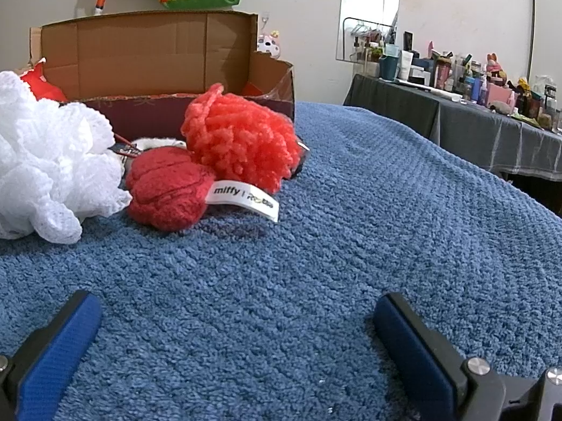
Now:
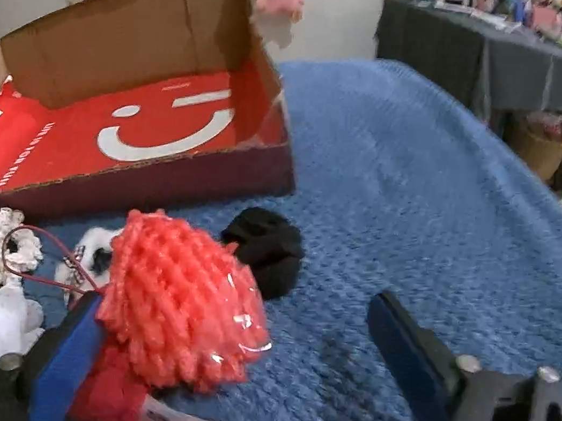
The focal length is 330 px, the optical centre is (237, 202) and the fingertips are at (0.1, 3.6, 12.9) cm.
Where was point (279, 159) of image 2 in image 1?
[285, 113]
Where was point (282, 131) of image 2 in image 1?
[291, 93]
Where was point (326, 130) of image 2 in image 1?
[307, 126]
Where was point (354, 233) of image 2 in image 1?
[334, 163]
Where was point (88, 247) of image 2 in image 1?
[139, 143]
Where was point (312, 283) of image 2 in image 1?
[311, 175]
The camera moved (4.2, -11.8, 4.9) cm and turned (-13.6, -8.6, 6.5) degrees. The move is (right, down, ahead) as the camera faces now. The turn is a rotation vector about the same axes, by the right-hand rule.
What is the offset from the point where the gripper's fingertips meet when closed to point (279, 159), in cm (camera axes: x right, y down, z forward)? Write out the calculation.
In image 1: (285, 113)
Lens distortion: small
Corrected for the turn = (285, 113) rotated by (13.6, 8.6, -6.5) degrees = (328, 8)
Parallax in y = 8 - 159 = -151 px
Pixels from centre = 8 - 202 = -194 px
Depth = (focal length * move down - pixels from centre * move ahead) / parallax = (330 * (-11.8) - (-194) * 4.9) / (-151) = (-3894 - (-950.6)) / (-151) = -2943.4 / (-151) = 19.5 cm
Right of the camera = (x - centre x) * depth / focal length = (279 - 237) * 19.5 / 330 = 2.5 cm
Down from the camera = (y - centre y) * depth / focal length = (159 - 202) * 19.5 / 330 = -2.5 cm
Offset = (right, down, depth) - fingertips = (2.5, -2.5, 19.5) - (0.1, 3.6, 12.9) = (2.4, -6.1, 6.6) cm
Would closing now pinch that exact spot? no
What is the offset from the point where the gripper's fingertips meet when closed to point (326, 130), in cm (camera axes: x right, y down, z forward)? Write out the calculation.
In image 1: (307, 126)
Lens distortion: small
Corrected for the turn = (307, 126) rotated by (13.6, 8.6, -6.5) degrees = (355, 19)
Parallax in y = 19 - 130 = -111 px
Pixels from centre = 19 - 202 = -183 px
Depth = (focal length * move down - pixels from centre * move ahead) / parallax = (330 * (-11.8) - (-183) * 4.9) / (-111) = (-3894 - (-896.7)) / (-111) = -2997.3 / (-111) = 27.0 cm
Right of the camera ≈ 7.7 cm
Down from the camera ≈ -6.2 cm
Offset = (right, down, depth) - fingertips = (7.7, -6.2, 27.0) - (0.1, 3.6, 12.9) = (7.6, -9.8, 14.1) cm
Would closing now pinch that exact spot? no
